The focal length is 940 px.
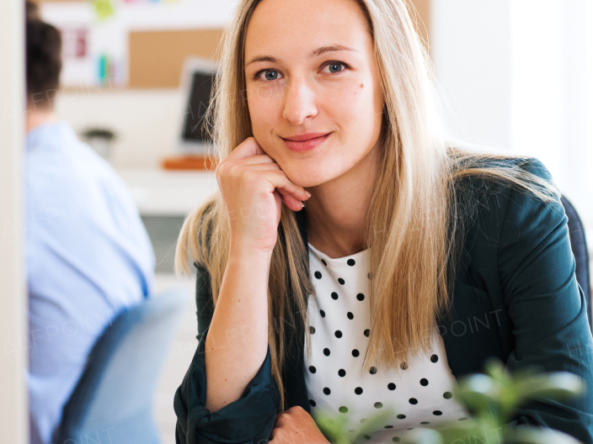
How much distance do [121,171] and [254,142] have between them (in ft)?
6.21

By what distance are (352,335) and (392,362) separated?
7 cm

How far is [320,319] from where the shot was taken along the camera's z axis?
3.94 ft

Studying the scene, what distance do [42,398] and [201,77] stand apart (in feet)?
5.38

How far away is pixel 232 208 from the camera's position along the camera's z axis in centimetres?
115

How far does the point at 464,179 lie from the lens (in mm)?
1179

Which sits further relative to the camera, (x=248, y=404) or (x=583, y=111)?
(x=583, y=111)

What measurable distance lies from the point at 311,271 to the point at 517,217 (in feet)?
0.93

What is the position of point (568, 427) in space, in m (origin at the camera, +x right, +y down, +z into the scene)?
(0.27, 0.21, 0.94)

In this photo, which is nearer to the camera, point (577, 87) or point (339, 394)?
point (339, 394)

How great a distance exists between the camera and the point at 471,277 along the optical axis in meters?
1.12

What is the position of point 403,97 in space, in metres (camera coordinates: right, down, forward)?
(0.14, -0.16, 1.20)

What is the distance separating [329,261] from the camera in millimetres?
1212

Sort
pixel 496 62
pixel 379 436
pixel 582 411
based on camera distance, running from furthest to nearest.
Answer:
pixel 496 62 > pixel 379 436 > pixel 582 411

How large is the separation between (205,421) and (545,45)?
7.57ft

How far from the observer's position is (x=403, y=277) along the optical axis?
1.13 metres

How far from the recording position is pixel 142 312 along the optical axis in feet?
5.08

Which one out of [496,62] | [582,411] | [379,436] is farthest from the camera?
[496,62]

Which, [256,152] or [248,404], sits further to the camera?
[256,152]

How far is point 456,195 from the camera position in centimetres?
116

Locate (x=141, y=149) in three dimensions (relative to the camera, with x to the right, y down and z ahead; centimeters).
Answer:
(-53, -25, 326)

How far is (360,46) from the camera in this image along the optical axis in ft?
3.81

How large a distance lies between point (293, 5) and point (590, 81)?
7.10ft
